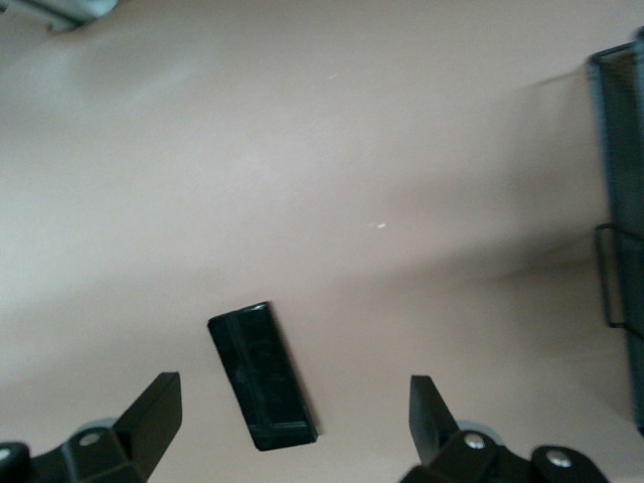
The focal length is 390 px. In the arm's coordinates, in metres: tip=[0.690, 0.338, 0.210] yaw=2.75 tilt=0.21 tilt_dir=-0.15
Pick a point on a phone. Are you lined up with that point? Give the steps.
Phone: at (263, 376)
Going straight down, the gripper lands at: (356, 268)
Gap right in the picture ≈ -0.097 m
Gap up in the picture ≈ -0.119 m
Picture right, in the arm's axes = (cos(yaw), sin(yaw)) = (cos(2.75), sin(2.75)) = (-0.924, 0.382)
Picture up, in the arm's axes = (-sin(yaw), cos(yaw)) = (-0.382, -0.924)
Move = gap right × picture right + gap up × picture up = -0.097 × (-0.924, 0.382) + (-0.119) × (-0.382, -0.924) = (0.135, 0.073) m
Target = tip + move = (0.690, 0.338) + (0.135, 0.073) = (0.825, 0.411) m
Distance to move = √(0.135² + 0.073²) = 0.153 m
Lined up (within 0.02 m)? 0.153 ≥ 0.02, so no
